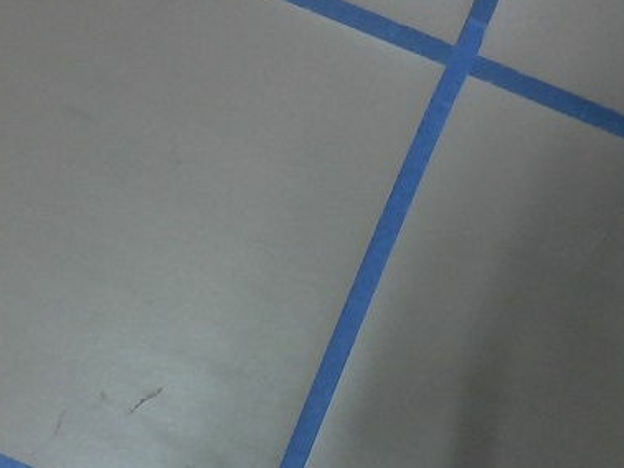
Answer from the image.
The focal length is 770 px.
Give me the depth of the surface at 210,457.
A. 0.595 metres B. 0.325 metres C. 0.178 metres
B
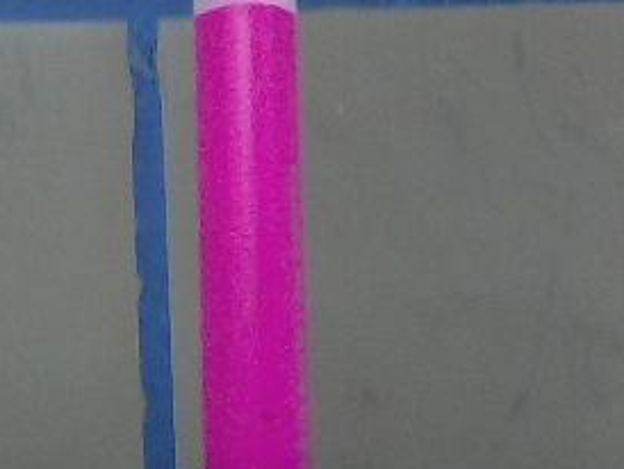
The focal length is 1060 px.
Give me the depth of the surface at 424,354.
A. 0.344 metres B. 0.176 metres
A
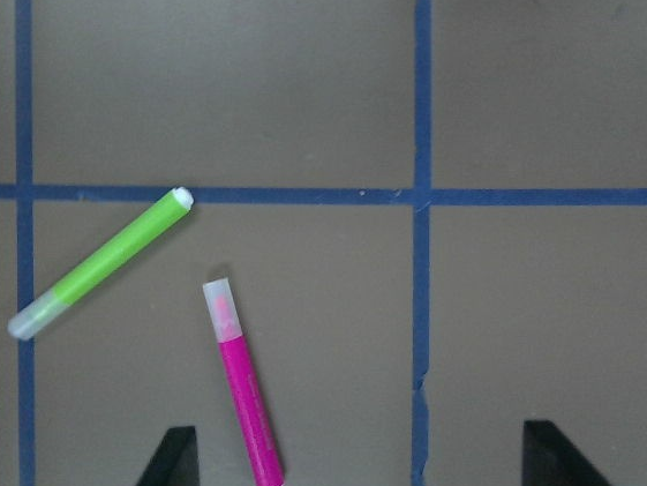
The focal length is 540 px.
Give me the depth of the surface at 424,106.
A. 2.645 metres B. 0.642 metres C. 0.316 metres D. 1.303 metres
C
